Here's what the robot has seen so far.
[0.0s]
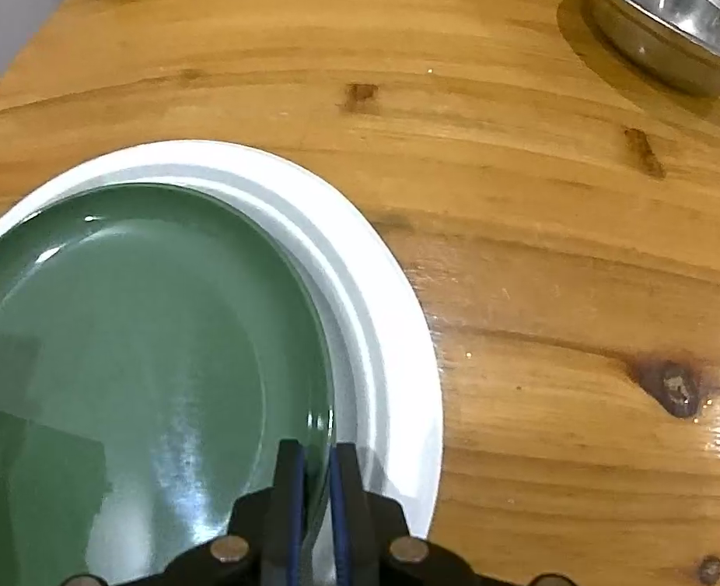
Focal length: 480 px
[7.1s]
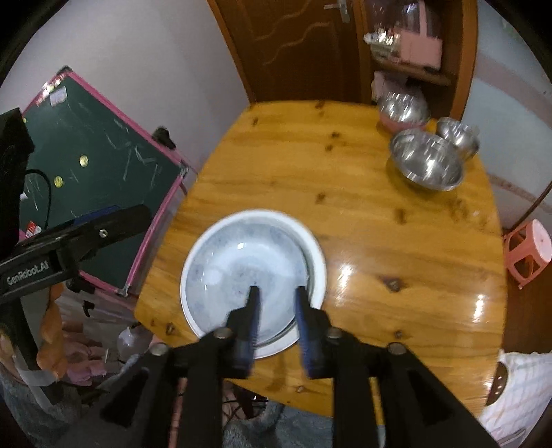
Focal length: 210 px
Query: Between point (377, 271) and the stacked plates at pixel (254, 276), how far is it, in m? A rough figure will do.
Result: 0.18 m
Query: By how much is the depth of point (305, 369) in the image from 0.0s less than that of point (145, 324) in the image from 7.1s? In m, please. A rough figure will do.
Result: 0.18 m
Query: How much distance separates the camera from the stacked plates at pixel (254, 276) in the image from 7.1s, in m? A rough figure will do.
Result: 0.30 m
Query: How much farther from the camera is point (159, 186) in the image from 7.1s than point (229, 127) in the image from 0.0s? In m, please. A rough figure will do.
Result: 0.42 m
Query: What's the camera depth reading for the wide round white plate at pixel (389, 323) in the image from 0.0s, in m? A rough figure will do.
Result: 0.14 m
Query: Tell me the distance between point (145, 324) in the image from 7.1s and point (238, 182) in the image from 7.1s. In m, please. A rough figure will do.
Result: 0.34 m
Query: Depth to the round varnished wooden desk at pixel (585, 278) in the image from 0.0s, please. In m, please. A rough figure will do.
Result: 0.17 m
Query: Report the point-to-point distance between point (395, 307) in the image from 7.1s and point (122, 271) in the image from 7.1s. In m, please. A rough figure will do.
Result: 0.71 m
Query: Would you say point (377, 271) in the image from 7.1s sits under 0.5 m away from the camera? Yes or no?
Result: yes
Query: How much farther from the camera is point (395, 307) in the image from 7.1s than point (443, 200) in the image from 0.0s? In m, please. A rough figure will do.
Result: 0.06 m
